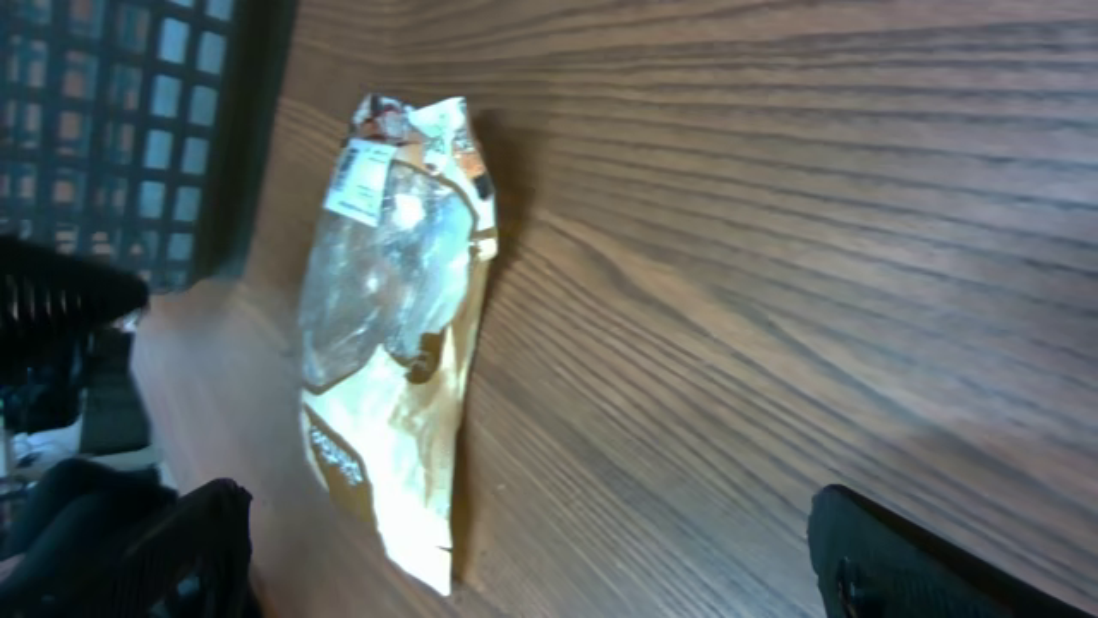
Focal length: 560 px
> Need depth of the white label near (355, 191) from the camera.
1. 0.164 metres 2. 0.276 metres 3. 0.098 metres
2
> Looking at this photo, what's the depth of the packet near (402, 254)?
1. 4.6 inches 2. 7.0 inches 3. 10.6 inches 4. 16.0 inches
3
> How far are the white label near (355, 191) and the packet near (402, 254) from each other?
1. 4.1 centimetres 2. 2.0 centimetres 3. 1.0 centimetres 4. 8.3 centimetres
1
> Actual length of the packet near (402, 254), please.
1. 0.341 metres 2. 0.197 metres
2
